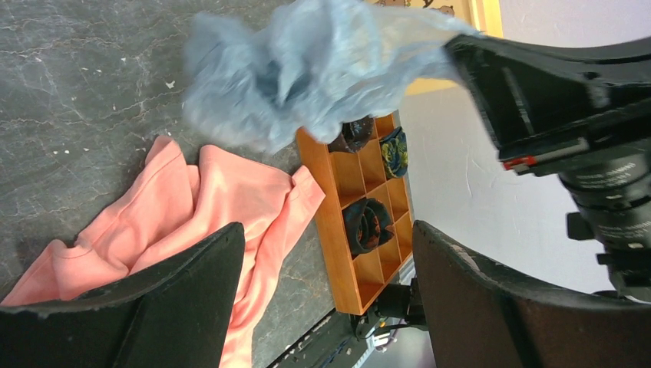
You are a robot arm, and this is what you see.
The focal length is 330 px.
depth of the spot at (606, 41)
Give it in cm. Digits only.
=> 62.9
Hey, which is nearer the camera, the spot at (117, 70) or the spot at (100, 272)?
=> spot at (100, 272)
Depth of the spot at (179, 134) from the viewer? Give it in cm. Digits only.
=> 34.3
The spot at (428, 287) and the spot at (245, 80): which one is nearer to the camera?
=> spot at (428, 287)
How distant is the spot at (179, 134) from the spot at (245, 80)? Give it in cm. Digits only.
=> 16.4
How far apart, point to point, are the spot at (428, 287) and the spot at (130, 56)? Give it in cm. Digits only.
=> 33.4
